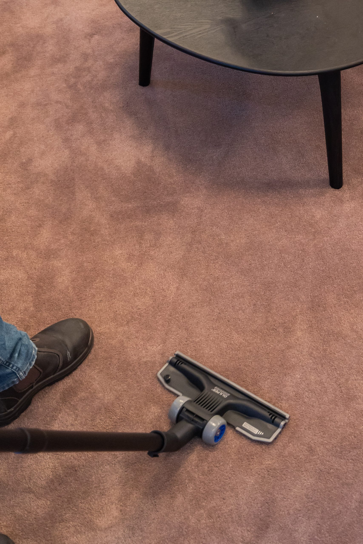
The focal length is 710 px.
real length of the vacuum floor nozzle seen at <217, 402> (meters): 0.28
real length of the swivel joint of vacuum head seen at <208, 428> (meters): 0.12
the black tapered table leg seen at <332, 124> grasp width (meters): 0.04
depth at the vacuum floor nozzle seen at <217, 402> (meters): 1.46
